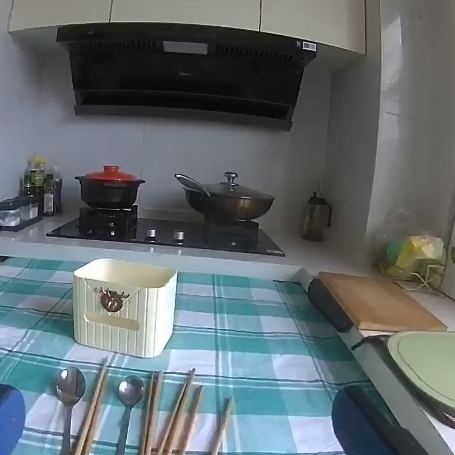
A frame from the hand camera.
Q: Width across the red-lidded pot at (110, 188), please. (Unit: inches)
A: Roughly 8.1 inches.
Q: Which sits closer to the camera, the metal spoon at (70, 383) or the red-lidded pot at (110, 188), in this frame?
A: The metal spoon.
